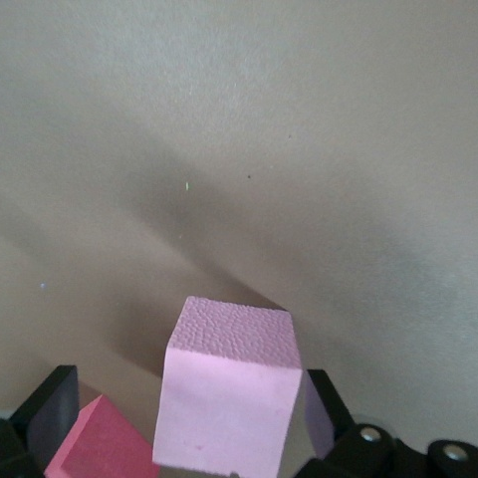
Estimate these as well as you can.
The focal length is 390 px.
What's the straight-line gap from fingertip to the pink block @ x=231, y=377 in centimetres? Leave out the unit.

1.8

